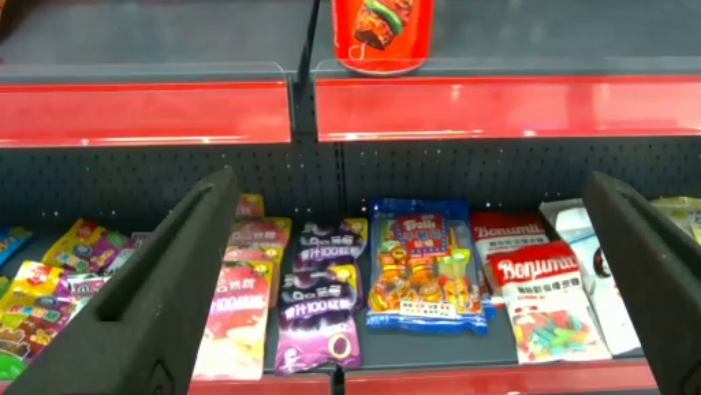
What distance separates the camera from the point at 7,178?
2.376 ft

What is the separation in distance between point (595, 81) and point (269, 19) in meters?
0.249

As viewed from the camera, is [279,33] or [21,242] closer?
[279,33]

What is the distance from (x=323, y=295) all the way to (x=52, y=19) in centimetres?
43.1

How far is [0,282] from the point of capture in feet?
2.304

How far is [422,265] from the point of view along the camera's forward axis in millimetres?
638

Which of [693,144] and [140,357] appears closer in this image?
[140,357]

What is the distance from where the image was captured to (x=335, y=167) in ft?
2.325

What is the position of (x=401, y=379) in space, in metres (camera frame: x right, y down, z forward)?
(0.067, 0.234, 0.562)

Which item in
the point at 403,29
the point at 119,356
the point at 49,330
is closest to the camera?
the point at 119,356

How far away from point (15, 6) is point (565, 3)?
1.559 feet

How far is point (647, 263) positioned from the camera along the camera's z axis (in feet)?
0.299

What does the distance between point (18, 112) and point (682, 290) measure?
14.27 inches

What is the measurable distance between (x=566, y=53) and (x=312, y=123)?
179 millimetres

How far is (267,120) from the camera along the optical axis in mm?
295

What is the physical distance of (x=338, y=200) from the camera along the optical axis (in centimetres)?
75.3

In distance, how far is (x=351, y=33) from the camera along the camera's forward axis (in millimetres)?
280

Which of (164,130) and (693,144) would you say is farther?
(693,144)

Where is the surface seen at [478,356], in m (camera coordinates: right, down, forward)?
(0.171, 0.209, 0.569)

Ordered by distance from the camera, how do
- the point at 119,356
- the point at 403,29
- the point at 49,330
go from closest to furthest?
the point at 119,356 → the point at 403,29 → the point at 49,330

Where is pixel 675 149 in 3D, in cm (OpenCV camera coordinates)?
(53.6, -7.9, 69.2)

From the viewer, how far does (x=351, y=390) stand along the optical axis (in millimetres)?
565

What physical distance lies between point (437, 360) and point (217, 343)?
11.27 inches
